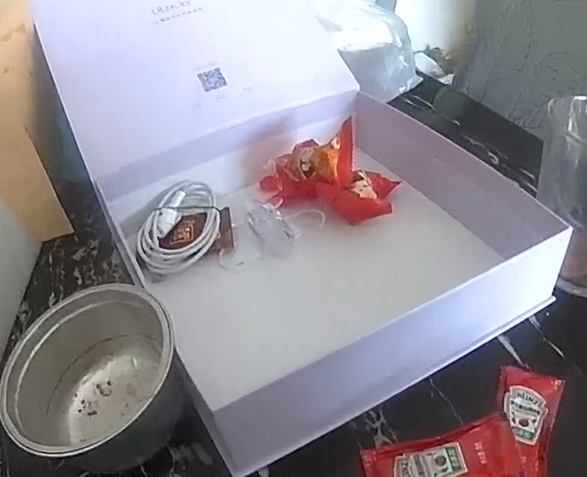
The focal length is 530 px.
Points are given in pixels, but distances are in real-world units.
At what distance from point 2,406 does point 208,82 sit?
0.279m

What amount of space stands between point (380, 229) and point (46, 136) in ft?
0.974

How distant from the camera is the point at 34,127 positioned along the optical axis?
411mm

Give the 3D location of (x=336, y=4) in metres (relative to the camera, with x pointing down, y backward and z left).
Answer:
(-0.228, -0.473, -0.039)

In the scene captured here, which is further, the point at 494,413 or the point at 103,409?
the point at 103,409

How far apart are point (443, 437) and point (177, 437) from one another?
0.454 ft

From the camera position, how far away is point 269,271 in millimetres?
346

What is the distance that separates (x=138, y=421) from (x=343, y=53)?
354 mm

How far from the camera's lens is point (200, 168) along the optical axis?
39.8 cm

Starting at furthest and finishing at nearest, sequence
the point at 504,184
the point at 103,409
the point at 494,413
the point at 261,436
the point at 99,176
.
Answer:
the point at 99,176, the point at 504,184, the point at 103,409, the point at 494,413, the point at 261,436

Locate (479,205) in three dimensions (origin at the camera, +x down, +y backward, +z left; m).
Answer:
(-0.026, -0.345, -0.126)

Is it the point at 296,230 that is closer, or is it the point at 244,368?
the point at 244,368

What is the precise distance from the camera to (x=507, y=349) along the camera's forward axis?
0.283 meters

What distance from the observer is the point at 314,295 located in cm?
32.7

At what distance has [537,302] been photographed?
0.994ft

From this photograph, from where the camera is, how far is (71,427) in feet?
0.870

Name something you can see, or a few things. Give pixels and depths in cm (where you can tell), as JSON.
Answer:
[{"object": "metal bowl", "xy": [94, 388], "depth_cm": 28.5}, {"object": "coiled white cable", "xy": [176, 225]}, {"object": "open white box", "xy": [394, 336], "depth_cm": 23.8}]

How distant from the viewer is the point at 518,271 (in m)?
0.267
